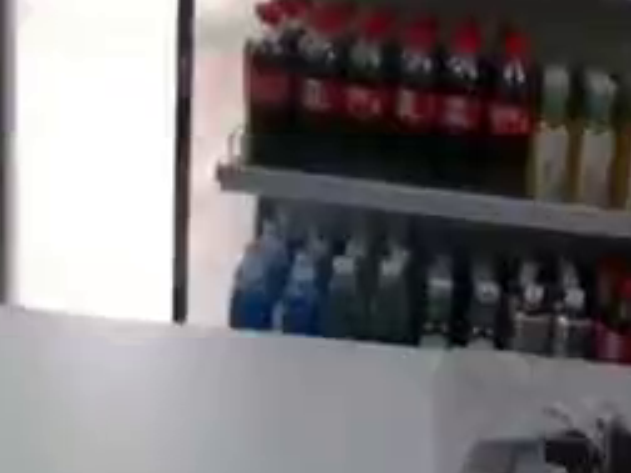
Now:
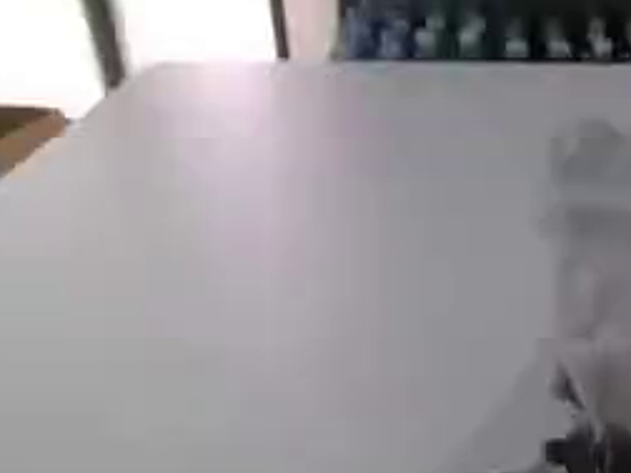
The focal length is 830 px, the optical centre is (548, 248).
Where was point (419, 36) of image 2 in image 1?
[337, 262]
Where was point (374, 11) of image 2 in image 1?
[292, 229]
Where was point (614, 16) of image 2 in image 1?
[547, 261]
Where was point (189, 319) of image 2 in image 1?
out of view
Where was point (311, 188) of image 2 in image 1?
out of view
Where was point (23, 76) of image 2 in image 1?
out of view
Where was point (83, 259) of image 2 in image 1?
out of view
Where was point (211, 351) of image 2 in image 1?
out of view
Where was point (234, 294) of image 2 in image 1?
out of view
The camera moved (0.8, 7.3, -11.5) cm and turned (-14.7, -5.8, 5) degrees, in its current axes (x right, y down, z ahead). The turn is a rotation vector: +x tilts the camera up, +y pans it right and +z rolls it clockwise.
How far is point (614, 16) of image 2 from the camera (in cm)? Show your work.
In image 1: (547, 261)
Lens distortion: small
Without the rotation = (547, 261) rotated by (14.7, 5.8, -5) degrees = (625, 40)
Parallax in y = 40 - 16 = 24 px
Pixels from centre = 40 - 248 = -208 px
Depth = (focal length * move down - pixels from centre * move ahead) / parallax = (830 * 7.3 - (-208) * (-11.5)) / 24 = (6059 - 2392) / 24 = 3667 / 24 = 152.8 cm
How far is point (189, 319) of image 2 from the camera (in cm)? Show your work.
In image 1: out of view, so can't triangulate
Estimated depth ~ 34.5 cm
